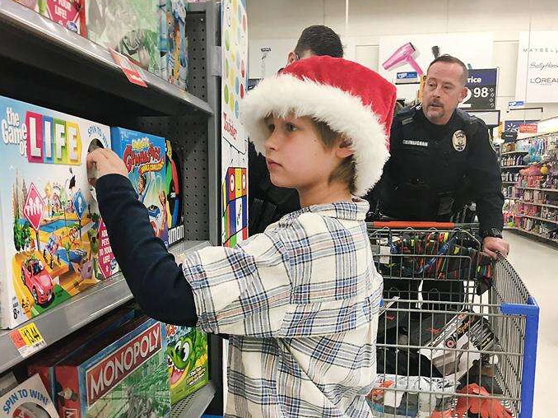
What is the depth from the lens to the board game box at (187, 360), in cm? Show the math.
Edges: (173, 325), (175, 404)
Physical size across the view ≈ 27.4 cm
Size in the image = √((175 − 173)² + (404 − 325)²) = 79 px
Focal length ≈ 490 px
Distance from the camera = focal length × physical size / size in the image = 490 × 27.4 / 79 = 169.9 cm
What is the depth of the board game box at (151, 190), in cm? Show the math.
Edges: (120, 127), (179, 241)
Physical size across the view ≈ 36.5 cm
Size in the image = √((179 − 120)² + (241 − 127)²) = 128 px
Distance from the camera = focal length × physical size / size in the image = 490 × 36.5 / 128 = 139.7 cm
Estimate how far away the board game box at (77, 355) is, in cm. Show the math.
Edges: (42, 380), (131, 301)
Physical size across the view ≈ 28.2 cm
Size in the image = √((131 − 42)² + (380 − 301)²) = 119 px
Distance from the camera = focal length × physical size / size in the image = 490 × 28.2 / 119 = 116.1 cm
